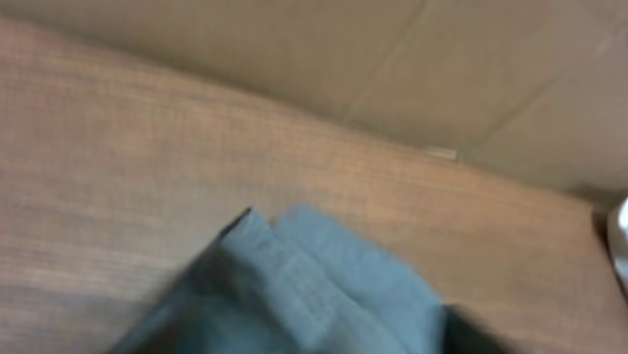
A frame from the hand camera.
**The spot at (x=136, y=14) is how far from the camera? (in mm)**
254 mm

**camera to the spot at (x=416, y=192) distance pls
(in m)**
0.321 m

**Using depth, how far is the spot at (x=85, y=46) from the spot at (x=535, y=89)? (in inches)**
13.4 in

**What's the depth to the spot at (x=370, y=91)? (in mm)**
307 mm

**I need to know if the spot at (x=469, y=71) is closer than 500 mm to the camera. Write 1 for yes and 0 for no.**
1

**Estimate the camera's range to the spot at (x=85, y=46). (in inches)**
10.6 in

